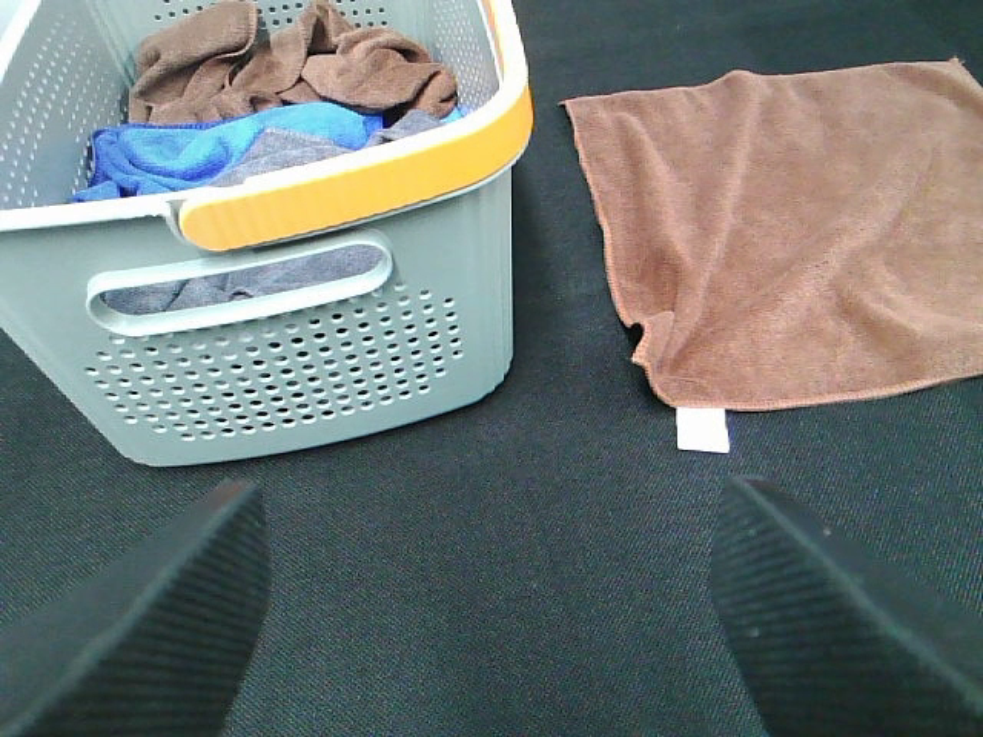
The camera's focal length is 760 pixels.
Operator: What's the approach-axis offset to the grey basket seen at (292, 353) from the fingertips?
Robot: The grey basket seen at (292, 353): 22.4 cm.
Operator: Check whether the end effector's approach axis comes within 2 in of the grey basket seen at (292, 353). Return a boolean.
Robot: false
